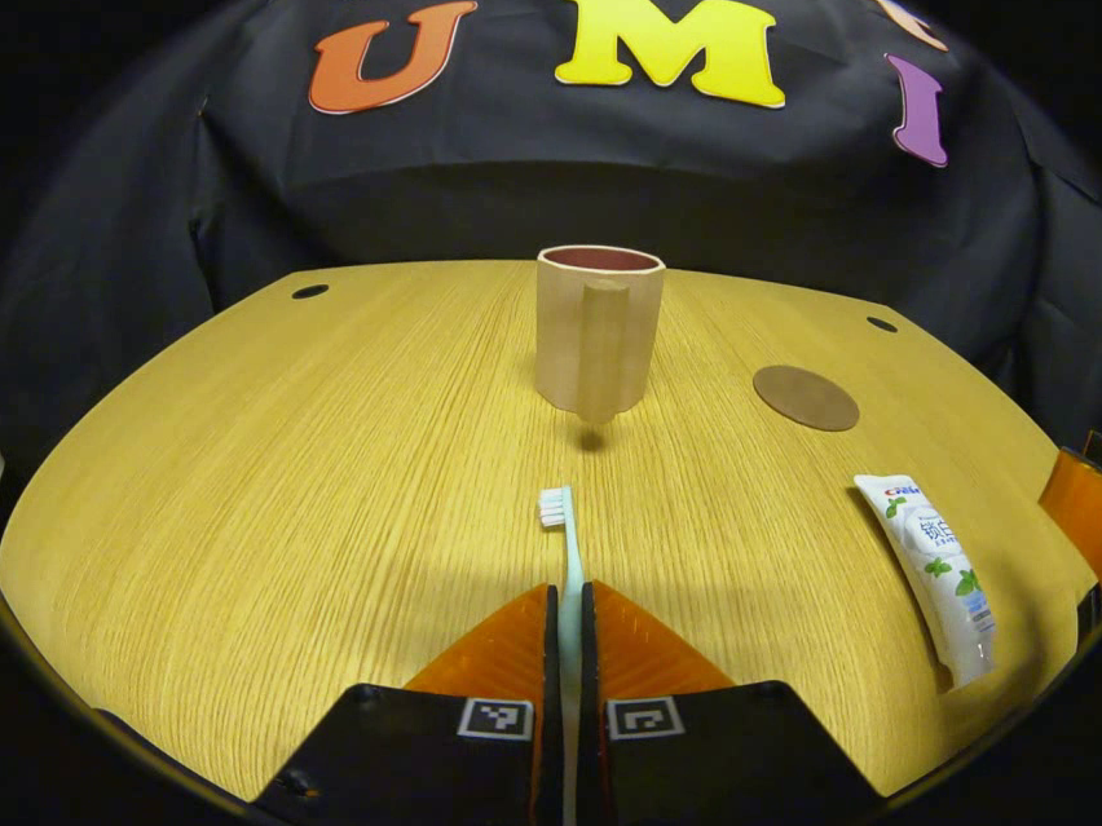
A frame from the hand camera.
<question>Suppose the image is a map with north at the top. Is the toothpaste north of the cup?</question>
<answer>No.</answer>
<question>With x counting up from the image's left edge, would assigning the toothpaste's x to the cup by mistake give an x that is too large or too small?</question>
<answer>Too large.</answer>
<question>In pixel coordinates, is x of the toothpaste minus x of the cup positive or negative?</question>
<answer>Positive.</answer>
